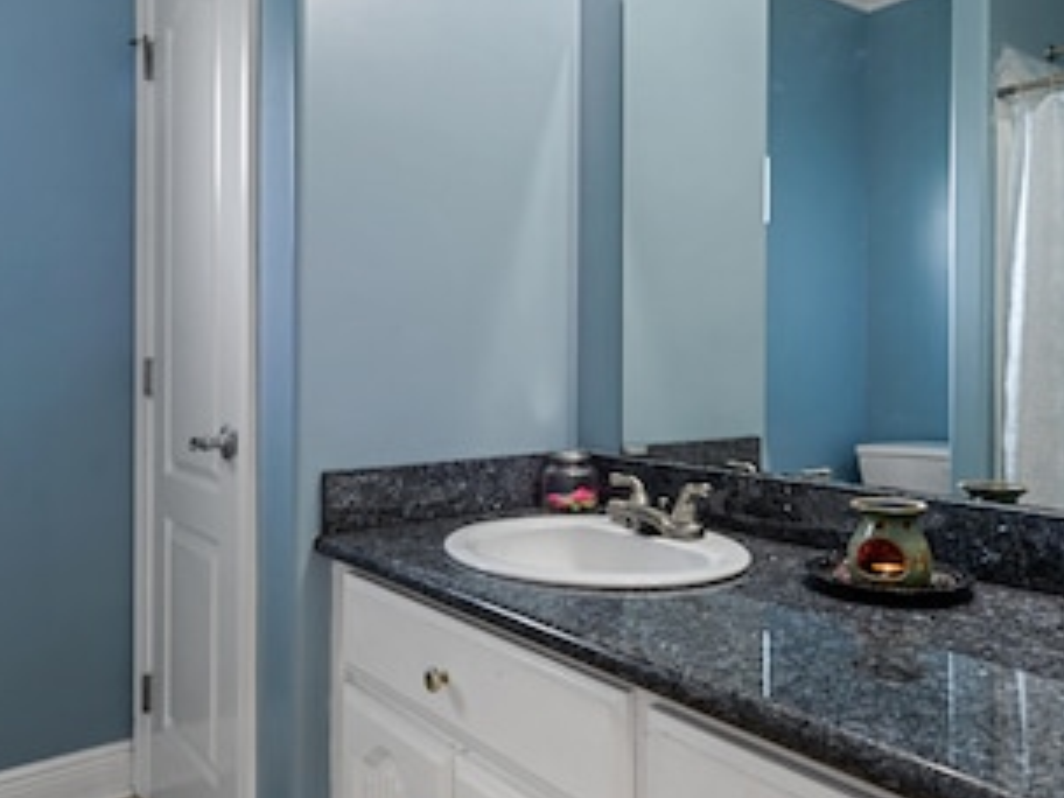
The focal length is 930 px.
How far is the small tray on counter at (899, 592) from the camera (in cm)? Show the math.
Opposite edges: (803, 579), (975, 592)
Real size ≈ 21.0 cm
Size in the image = sqrt((975 - 803)^2 + (592 - 579)^2) = 172 px
Depth = focal length * real size / size in the image = 930 * 21.0 / 172 = 113.5 cm
